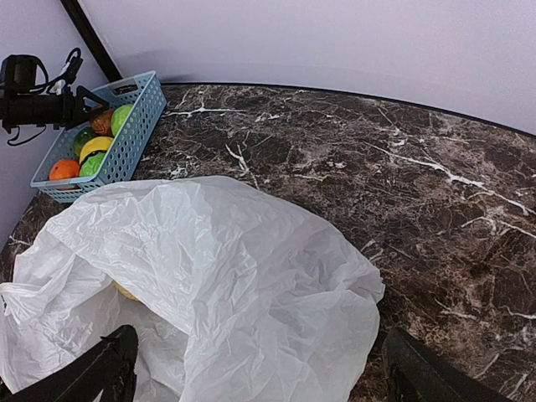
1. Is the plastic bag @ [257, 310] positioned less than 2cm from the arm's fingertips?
No
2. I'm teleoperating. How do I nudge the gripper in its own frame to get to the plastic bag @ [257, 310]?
Left: 0.2cm, down: 3.2cm, forward: 4.8cm
